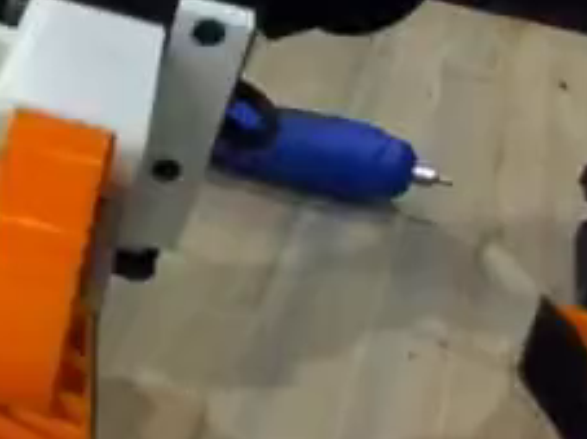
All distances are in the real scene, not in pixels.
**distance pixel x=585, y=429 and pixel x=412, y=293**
Just about 36.3 centimeters.

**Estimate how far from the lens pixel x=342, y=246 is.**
Looks like 55.0 centimeters.

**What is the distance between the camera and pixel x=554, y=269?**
I'd estimate 57.9 centimeters.

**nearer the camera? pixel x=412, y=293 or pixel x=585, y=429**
That's pixel x=585, y=429.

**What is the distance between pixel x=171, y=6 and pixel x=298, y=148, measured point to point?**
The distance is about 36.1 centimeters.

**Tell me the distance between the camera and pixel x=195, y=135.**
It's roughly 22.6 centimeters from the lens.

